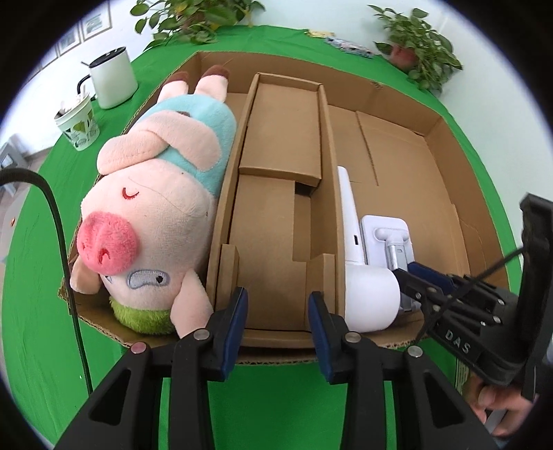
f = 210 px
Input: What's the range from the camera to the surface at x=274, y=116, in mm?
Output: about 181 millimetres
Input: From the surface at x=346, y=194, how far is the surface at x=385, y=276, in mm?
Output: about 79 millimetres
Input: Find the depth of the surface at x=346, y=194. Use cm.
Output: about 17.8 centimetres
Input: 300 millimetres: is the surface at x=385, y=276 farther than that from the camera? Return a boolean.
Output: false
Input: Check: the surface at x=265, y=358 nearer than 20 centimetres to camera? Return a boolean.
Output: true
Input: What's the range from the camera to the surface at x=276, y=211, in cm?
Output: about 16.1 centimetres
